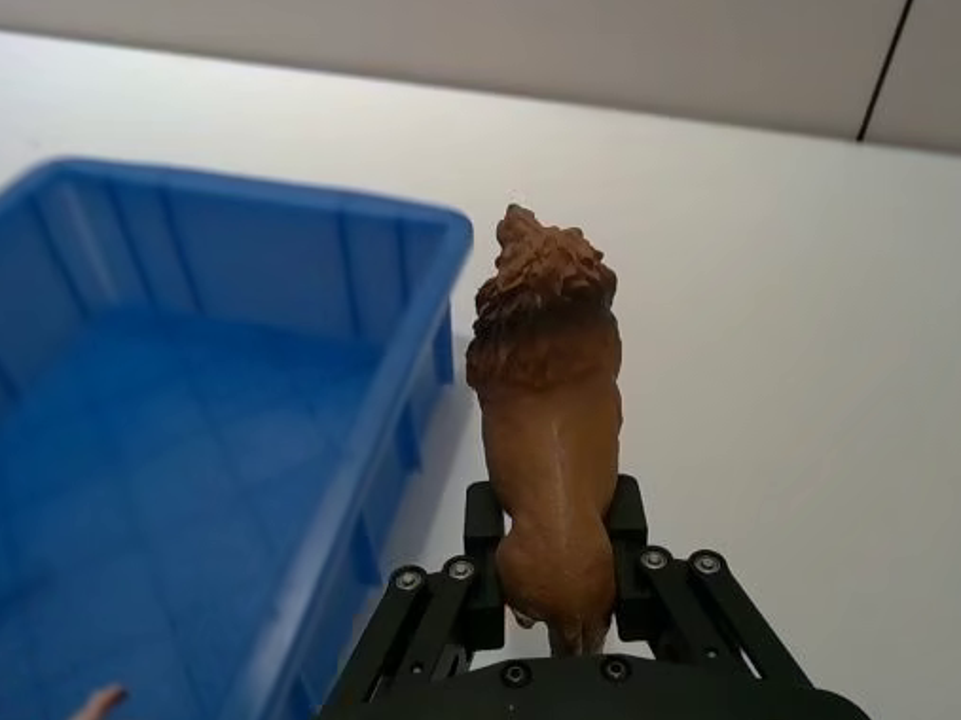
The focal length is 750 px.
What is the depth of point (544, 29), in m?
0.49
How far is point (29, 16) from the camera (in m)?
0.55
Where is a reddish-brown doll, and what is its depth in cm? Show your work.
Pixel: (544, 427)
Edge pixels: (481, 431), (620, 428)
Apparent span = sqrt((620 - 481)^2 + (431 - 428)^2) = 139 px
Actual span: about 2.9 cm
Distance = focal length * actual span / apparent span = 750 * 2.9 / 139 = 15.6 cm
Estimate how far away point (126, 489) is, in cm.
26.8
